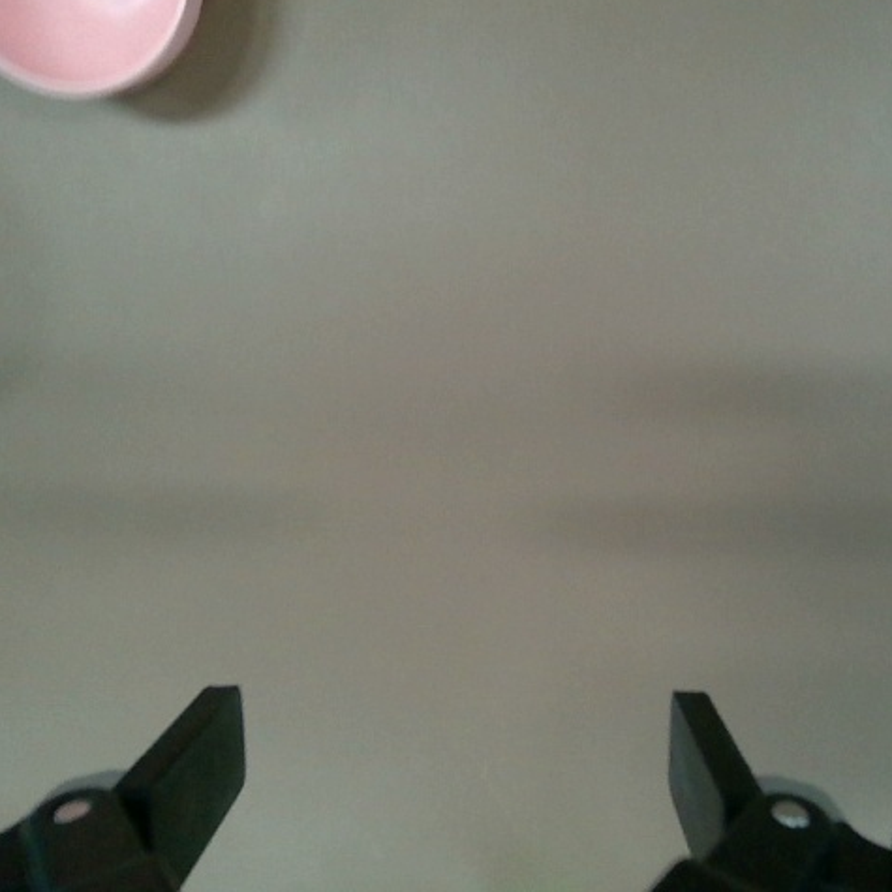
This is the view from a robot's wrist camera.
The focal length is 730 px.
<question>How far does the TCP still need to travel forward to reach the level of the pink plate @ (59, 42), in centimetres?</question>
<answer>The pink plate @ (59, 42): 26.7 centimetres.</answer>
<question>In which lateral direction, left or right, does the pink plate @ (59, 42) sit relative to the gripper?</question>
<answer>Left, no doubt.</answer>
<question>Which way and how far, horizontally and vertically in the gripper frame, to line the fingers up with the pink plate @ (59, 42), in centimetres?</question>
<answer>The gripper should go 23.7 centimetres left and 25.3 centimetres up.</answer>
